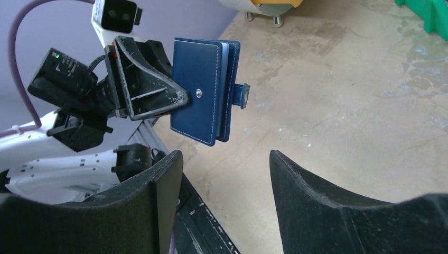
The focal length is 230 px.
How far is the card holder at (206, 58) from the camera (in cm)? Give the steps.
True span ≈ 10.2 cm
Opposite edges: (207, 145), (213, 40)
Span in pixels = √((213 − 207)² + (145 − 40)²) = 105 px
Distance = focal length × true span / span in pixels = 230 × 10.2 / 105 = 22.3 cm
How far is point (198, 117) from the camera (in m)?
0.241
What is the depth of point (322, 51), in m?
0.485
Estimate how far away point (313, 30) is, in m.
0.525
